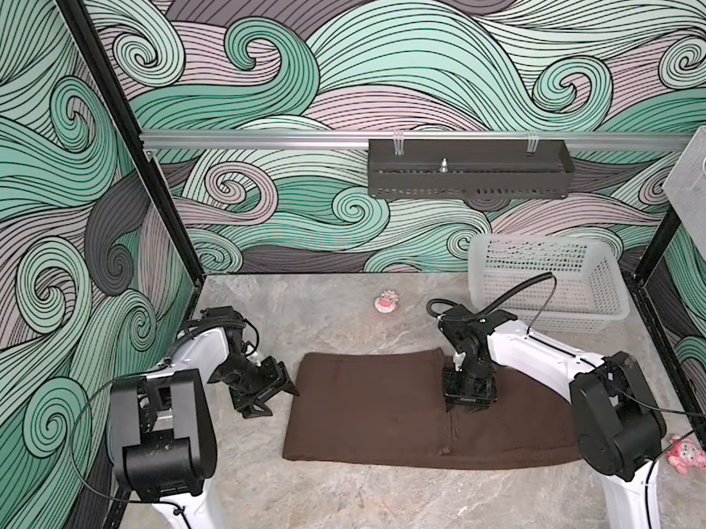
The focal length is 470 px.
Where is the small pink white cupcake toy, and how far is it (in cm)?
(387, 302), 114.7 cm
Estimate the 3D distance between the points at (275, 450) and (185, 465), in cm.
43.7
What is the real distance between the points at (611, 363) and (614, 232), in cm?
75.1
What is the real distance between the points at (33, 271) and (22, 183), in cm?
13.2
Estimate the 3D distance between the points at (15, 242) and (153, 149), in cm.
39.4
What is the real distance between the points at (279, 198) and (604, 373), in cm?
84.0
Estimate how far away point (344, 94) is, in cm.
93.5
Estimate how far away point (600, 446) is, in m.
0.554
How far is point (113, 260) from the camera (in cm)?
92.9
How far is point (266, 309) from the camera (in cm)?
117.8
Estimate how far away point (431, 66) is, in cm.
89.0
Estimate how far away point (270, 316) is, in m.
1.166
